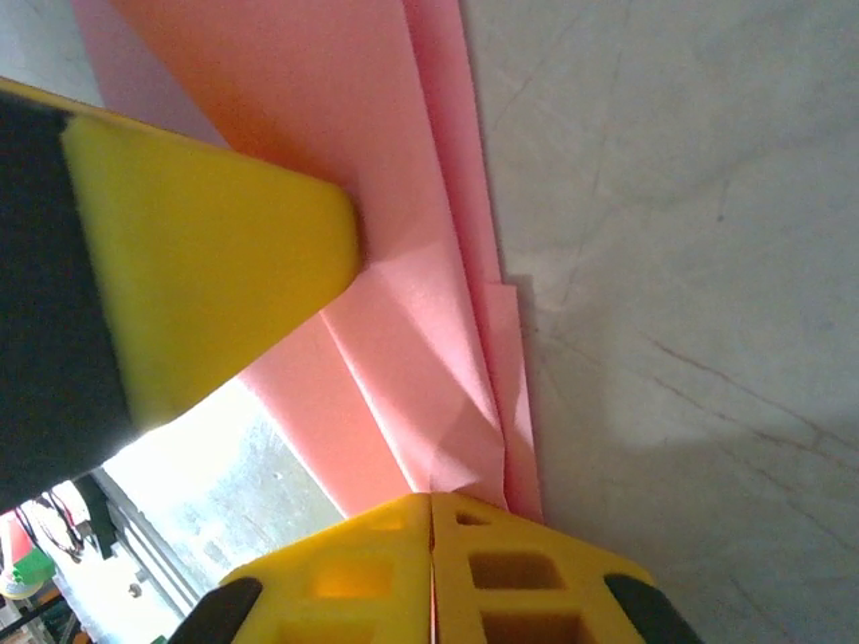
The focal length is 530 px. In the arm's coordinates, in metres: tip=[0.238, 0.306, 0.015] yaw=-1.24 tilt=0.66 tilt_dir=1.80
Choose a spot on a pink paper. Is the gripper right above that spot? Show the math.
Pink paper: pixel (320, 87)
Where the gripper would land: (448, 506)
Gap right in the image: about -0.020 m
Gap up in the image: about 0.071 m
Image right, in the arm's axes = (cos(yaw), sin(yaw)) = (cos(-1.24), sin(-1.24)) = (0.325, -0.946)
Image up, in the arm's axes = (-sin(yaw), cos(yaw)) = (0.946, 0.325)
Move = gap right * image right + gap up * image up = -0.020 * (0.325, -0.946) + 0.071 * (0.946, 0.325) = (0.061, 0.042) m
Target = tip + move = (0.238, 0.306) + (0.061, 0.042) = (0.299, 0.348) m
Distance to move = sqrt(0.061^2 + 0.042^2) = 0.074 m
Lined up (within 0.02 m)? 0.074 >= 0.02, so no
